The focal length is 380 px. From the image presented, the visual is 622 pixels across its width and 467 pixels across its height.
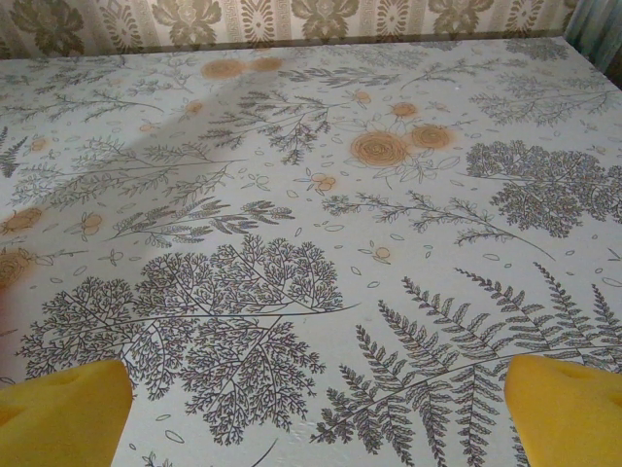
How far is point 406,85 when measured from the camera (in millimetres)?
329

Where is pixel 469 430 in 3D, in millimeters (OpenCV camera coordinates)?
(63, 80, 152)

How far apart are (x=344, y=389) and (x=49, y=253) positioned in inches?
7.16

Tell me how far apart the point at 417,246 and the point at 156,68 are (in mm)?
302

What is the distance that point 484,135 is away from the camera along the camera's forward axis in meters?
0.28

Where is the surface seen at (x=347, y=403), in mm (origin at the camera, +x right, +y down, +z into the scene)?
(14, 72, 160)

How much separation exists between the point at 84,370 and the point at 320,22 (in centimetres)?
41.1

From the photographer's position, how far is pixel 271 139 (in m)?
0.28

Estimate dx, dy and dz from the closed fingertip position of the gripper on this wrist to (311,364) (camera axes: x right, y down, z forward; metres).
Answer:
(-0.002, 0.024, 0.078)

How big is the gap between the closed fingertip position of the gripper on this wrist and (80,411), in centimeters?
5.1

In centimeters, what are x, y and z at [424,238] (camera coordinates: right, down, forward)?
(6.3, 0.3, 21.7)

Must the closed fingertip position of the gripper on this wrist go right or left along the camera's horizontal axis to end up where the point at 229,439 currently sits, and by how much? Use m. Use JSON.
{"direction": "left", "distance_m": 0.035}

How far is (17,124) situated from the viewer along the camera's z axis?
303mm

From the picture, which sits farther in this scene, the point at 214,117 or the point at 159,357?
the point at 214,117

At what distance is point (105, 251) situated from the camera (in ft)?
0.71

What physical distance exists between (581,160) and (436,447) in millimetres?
222

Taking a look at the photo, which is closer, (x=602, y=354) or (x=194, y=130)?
(x=602, y=354)

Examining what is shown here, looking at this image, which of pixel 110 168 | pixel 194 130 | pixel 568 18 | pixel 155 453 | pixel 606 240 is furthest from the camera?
pixel 568 18

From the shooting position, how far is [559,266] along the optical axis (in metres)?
0.20

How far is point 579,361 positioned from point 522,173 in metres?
0.13

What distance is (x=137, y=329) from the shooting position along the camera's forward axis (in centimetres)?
18.4

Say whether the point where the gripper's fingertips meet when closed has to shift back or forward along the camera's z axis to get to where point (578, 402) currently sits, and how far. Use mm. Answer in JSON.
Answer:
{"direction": "back", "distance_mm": 23}

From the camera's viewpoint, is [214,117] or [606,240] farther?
[214,117]

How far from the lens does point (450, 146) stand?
0.890 feet

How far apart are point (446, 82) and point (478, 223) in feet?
0.55

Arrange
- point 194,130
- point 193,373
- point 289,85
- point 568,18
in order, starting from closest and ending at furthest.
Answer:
point 193,373 < point 194,130 < point 289,85 < point 568,18

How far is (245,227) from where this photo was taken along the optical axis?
22.5 centimetres
